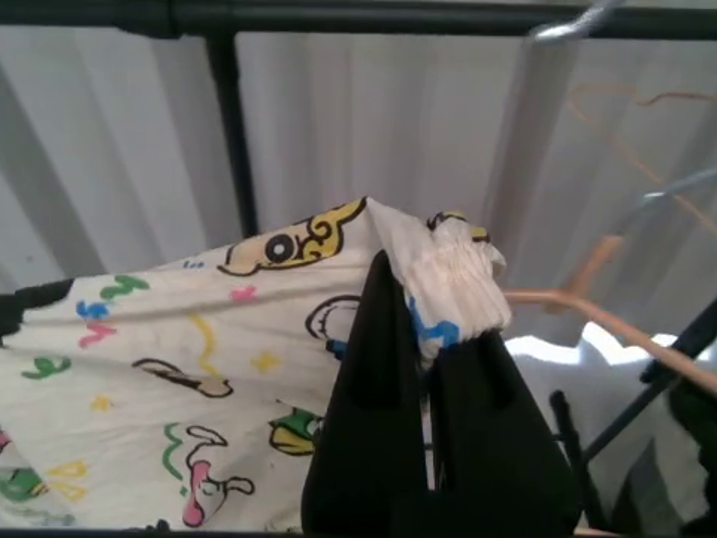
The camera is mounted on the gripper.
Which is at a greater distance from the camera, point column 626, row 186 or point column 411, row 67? point column 626, row 186
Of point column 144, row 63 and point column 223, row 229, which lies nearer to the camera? point column 144, row 63
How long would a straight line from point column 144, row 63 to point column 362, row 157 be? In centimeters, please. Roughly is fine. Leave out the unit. 44
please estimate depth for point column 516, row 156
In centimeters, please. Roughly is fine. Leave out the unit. 105
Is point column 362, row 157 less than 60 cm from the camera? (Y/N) N
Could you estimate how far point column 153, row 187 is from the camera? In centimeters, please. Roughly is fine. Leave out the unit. 107
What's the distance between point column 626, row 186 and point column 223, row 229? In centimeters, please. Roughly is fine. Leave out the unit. 95
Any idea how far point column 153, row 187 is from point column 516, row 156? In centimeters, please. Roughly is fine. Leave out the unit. 79
